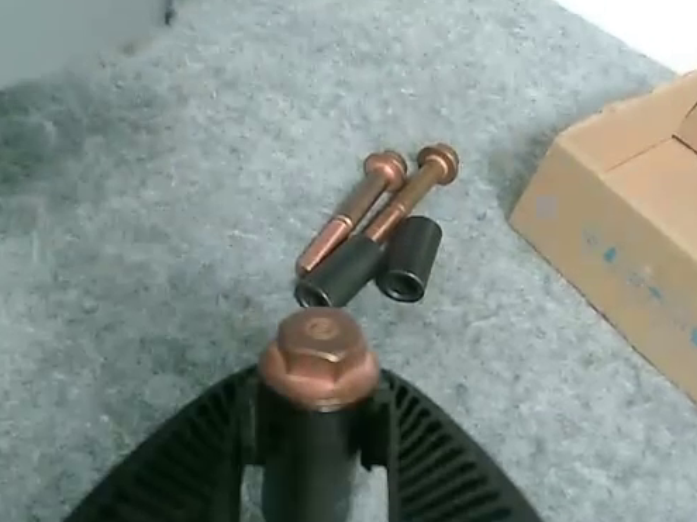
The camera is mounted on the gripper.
Which is farther out, point 611,365 or the copper bolt at 317,348? (Use 'absent' if it's out of view.)
=> point 611,365
Camera-wise, point 693,169 or point 306,404, which is closer?
=> point 306,404
How much is the distance from point 487,142 to the black sleeve at 369,266 in centimetres? (Use 'absent' if it's out of view.)
=> around 12.1 cm
